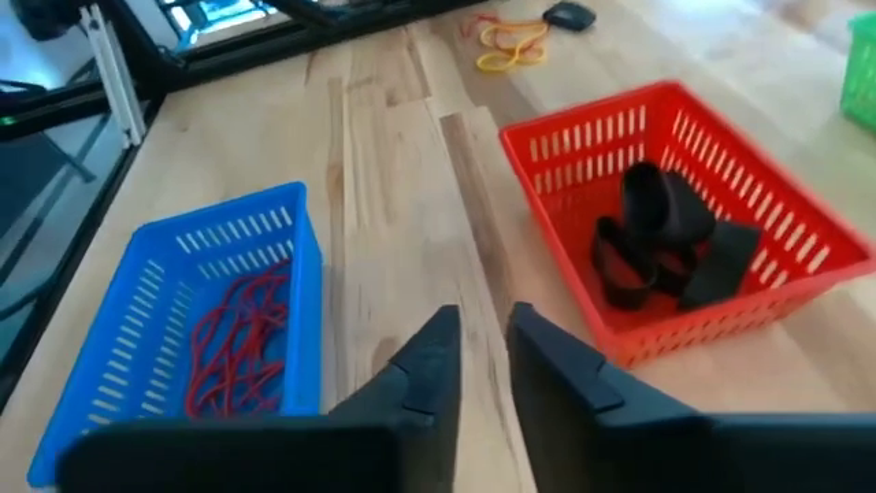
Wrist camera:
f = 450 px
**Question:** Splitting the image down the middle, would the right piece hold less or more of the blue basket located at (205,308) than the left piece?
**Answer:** less

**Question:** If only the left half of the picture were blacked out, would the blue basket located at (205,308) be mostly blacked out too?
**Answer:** yes

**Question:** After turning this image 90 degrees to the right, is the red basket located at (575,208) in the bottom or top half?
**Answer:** bottom

